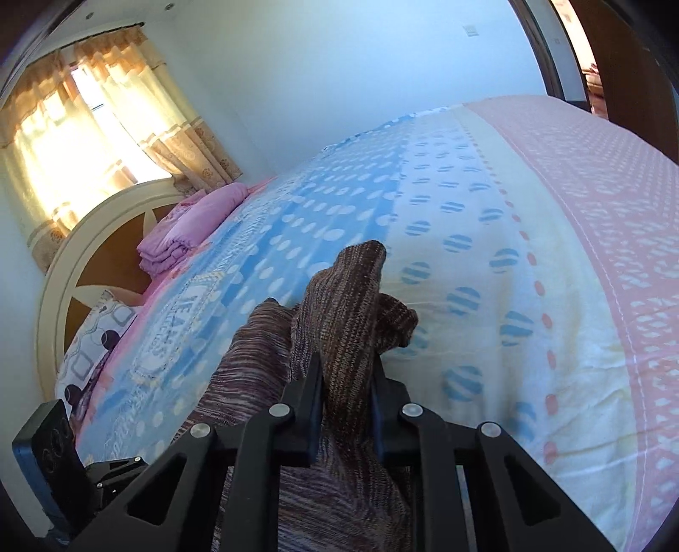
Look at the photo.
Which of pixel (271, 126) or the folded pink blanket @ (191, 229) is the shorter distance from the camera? The folded pink blanket @ (191, 229)
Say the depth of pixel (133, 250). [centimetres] 104.1 centimetres
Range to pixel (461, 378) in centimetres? 15.3 centimetres
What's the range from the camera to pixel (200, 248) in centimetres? 87.7 centimetres
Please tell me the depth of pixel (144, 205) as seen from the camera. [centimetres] 109.2 centimetres
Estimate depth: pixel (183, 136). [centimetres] 126.9 centimetres
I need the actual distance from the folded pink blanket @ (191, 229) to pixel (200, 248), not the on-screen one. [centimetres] 17.0 centimetres
